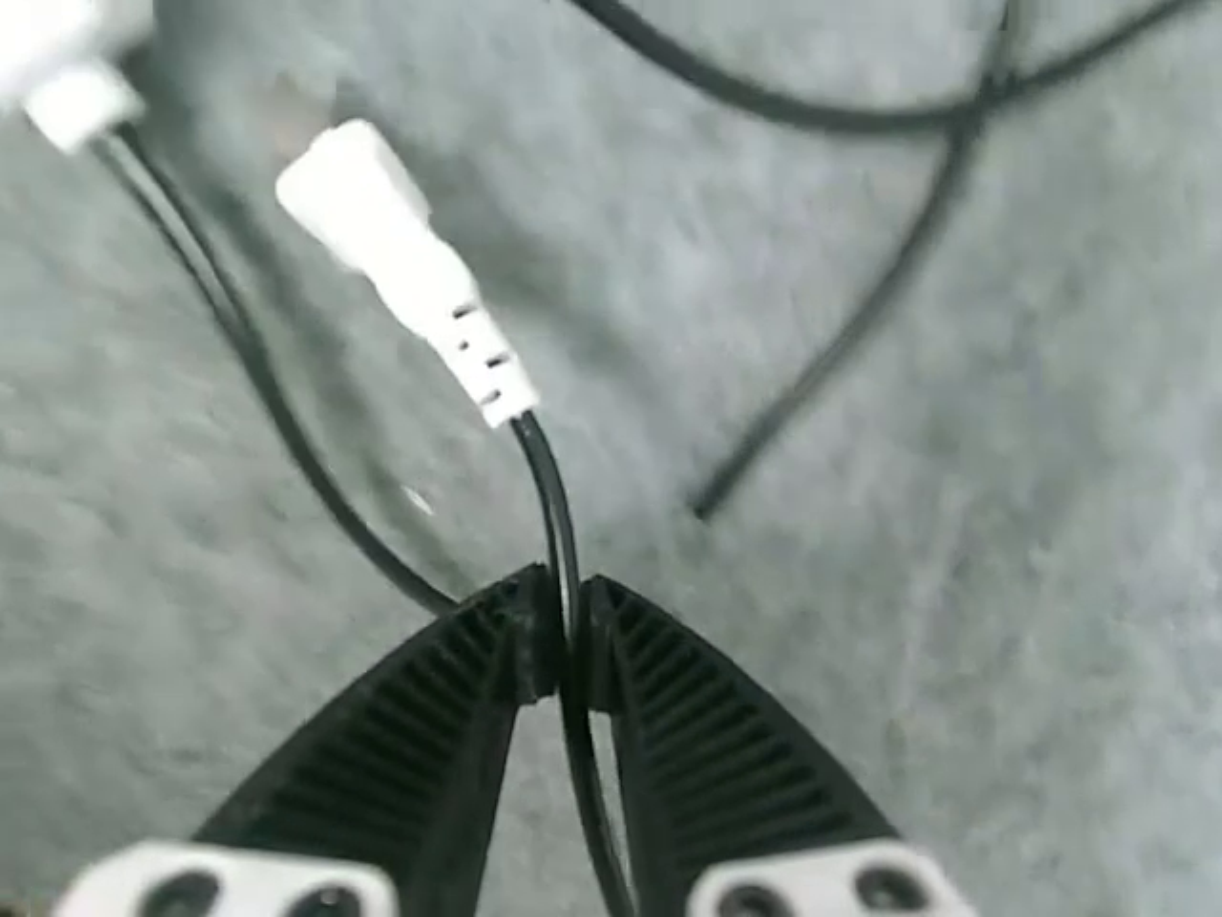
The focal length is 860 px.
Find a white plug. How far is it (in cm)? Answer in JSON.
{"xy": [400, 258], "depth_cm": 10.1}
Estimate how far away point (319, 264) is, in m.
0.128
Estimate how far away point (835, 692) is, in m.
0.171
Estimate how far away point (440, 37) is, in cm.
11.9
